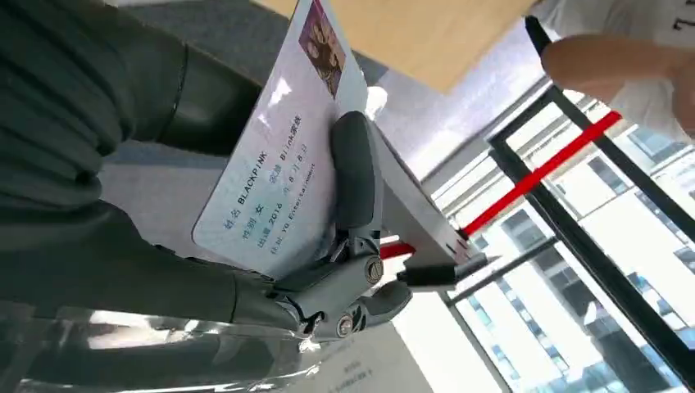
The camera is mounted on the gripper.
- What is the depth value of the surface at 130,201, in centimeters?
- approximately 159.4 cm
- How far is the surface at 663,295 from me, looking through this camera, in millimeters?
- approximately 2751 mm
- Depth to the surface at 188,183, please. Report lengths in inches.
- approximately 66.8 in
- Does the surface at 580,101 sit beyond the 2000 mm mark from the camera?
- yep
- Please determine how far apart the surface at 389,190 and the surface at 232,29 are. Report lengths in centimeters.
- approximately 75.9 cm
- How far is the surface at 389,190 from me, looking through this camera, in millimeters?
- approximately 1298 mm
